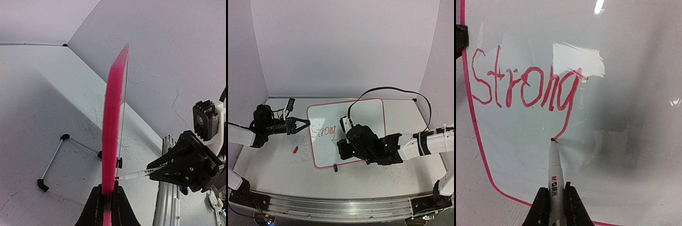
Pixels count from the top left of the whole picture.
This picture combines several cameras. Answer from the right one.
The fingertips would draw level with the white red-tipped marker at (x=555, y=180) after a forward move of 0.6 cm.
